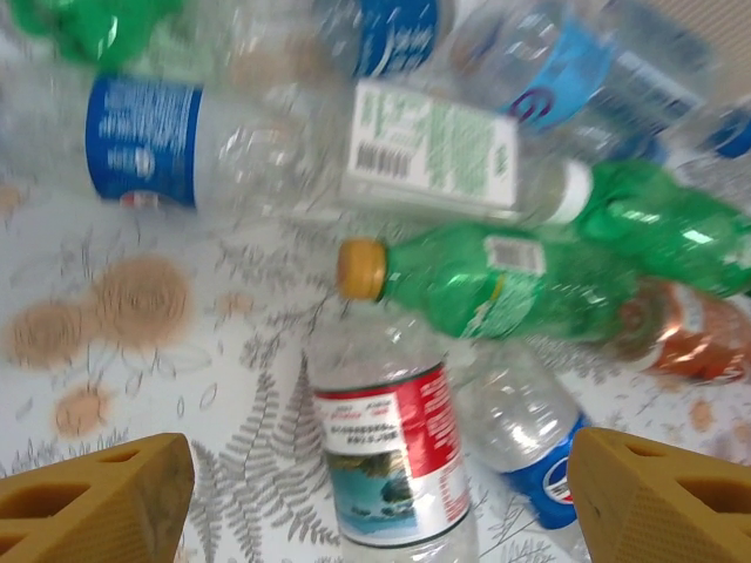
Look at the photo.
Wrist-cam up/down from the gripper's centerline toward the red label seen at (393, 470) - down
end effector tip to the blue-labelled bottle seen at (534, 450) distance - 15.1 cm
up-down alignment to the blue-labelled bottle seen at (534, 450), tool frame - down: 9.3 cm
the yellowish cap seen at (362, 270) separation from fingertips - 12.7 cm
